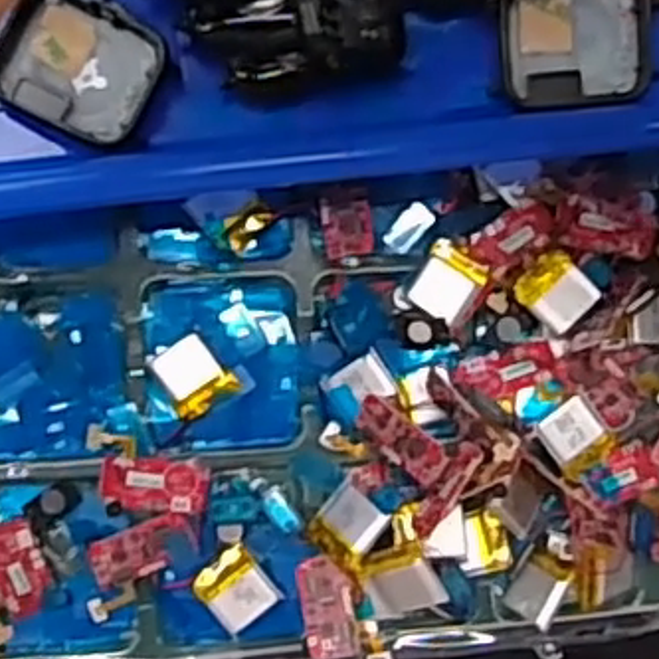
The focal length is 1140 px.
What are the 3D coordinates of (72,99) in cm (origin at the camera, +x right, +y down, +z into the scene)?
(-7.0, -6.2, 32.0)

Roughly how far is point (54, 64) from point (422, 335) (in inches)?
4.96

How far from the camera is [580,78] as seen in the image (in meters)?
0.331

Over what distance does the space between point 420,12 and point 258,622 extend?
0.594 feet

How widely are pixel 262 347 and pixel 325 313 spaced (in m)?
0.021

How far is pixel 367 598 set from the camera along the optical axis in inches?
12.75

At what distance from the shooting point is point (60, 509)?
1.052ft

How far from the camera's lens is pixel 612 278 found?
1.075 feet

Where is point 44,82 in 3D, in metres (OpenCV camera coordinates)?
(-0.078, -0.067, 0.321)

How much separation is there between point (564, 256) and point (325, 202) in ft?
0.231

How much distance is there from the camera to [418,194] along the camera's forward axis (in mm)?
339

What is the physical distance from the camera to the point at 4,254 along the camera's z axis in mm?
330

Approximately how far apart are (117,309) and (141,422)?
0.111 ft

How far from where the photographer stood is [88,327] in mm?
332

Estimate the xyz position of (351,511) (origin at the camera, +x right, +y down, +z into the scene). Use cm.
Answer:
(0.6, 5.2, 32.0)

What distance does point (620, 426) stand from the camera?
332 mm

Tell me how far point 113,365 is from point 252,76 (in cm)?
9.0

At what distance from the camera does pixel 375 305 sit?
33.4 centimetres
